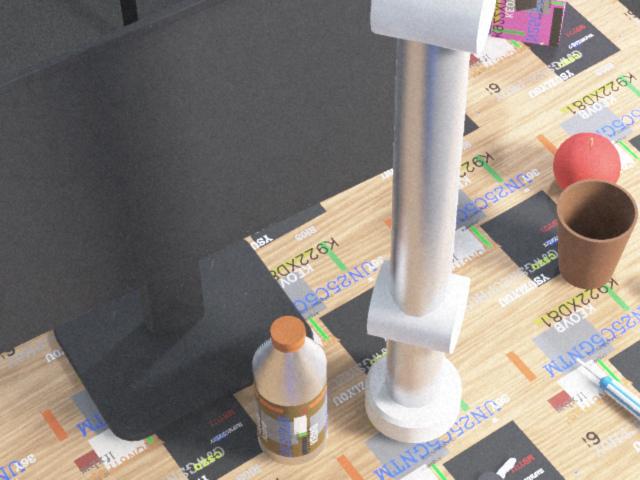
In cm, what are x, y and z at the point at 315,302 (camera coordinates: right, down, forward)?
(-0.5, 6.3, 163.7)

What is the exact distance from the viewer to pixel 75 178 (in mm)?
1350

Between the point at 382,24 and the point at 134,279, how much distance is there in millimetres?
473

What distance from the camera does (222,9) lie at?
4.268 feet

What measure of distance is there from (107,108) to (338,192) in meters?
0.328

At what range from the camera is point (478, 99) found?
1.801m

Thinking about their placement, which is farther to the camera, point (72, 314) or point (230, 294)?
point (230, 294)

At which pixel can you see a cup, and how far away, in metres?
[596,220], 1.644 metres

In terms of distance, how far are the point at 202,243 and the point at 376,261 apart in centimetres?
22.9

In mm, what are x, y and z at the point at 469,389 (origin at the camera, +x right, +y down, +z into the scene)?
(144, 144, 1573)

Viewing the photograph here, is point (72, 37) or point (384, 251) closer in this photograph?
point (384, 251)

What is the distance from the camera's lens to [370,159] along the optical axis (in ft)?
5.122

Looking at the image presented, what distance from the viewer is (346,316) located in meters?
1.626

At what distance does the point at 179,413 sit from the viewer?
1548 mm

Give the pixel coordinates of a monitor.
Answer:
(178, 187)

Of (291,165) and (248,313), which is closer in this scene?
(291,165)

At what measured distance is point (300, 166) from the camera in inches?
59.37

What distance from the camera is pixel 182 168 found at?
1417mm

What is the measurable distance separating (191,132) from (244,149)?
0.234 ft
